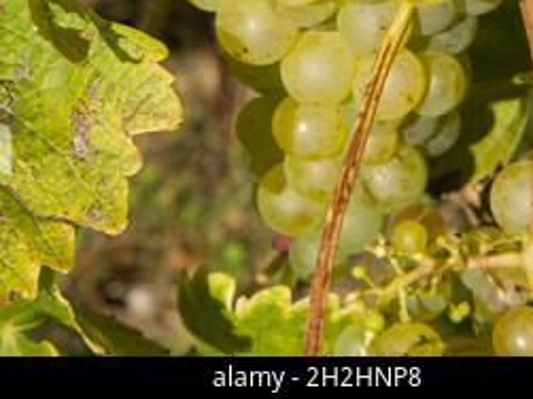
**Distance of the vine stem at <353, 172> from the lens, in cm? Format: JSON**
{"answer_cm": 41.2}

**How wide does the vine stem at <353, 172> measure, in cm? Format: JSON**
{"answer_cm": 0.3}

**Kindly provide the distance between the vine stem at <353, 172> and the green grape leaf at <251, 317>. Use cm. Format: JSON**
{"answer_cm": 9.0}

